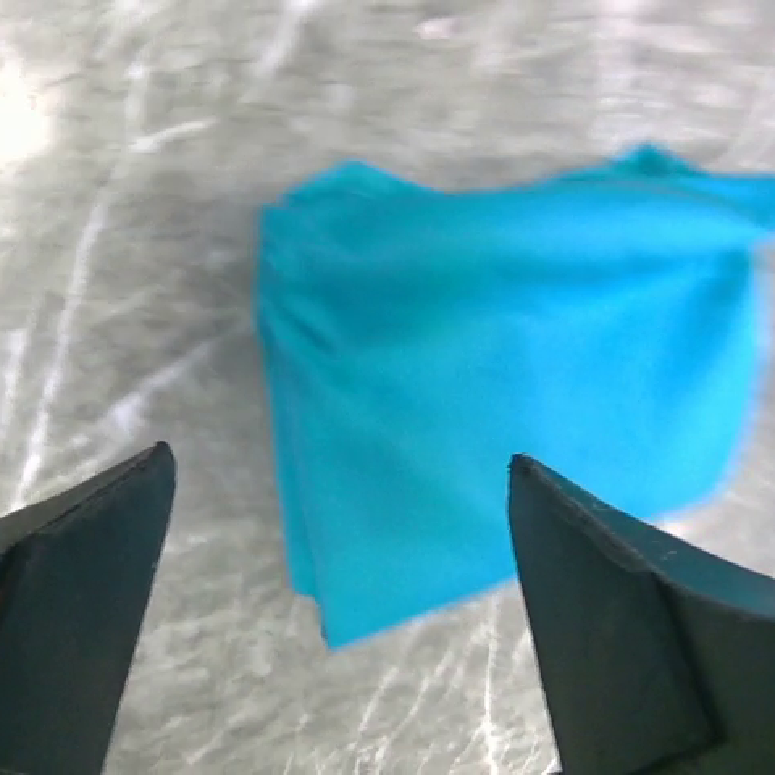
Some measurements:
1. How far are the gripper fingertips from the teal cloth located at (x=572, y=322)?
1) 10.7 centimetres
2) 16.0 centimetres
2)
